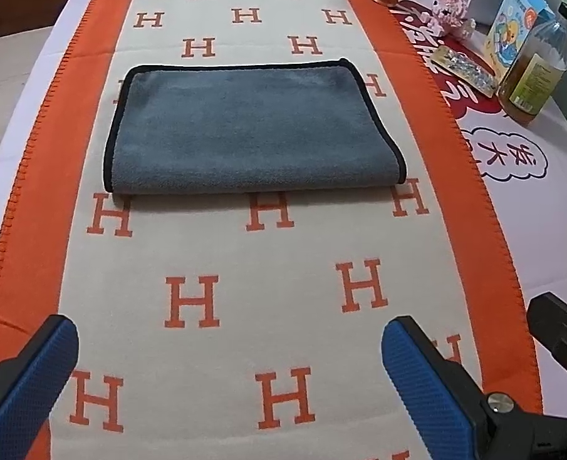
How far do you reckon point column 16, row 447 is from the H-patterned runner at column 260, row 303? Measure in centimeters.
approx. 26.3 centimeters

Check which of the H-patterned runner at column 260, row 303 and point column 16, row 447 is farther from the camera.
the H-patterned runner at column 260, row 303

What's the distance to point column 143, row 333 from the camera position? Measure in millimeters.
approx. 294 millimeters

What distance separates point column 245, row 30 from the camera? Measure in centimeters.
approx. 50.7 centimeters

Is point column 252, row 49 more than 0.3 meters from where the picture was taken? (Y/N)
Y

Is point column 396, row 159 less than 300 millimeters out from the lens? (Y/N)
N

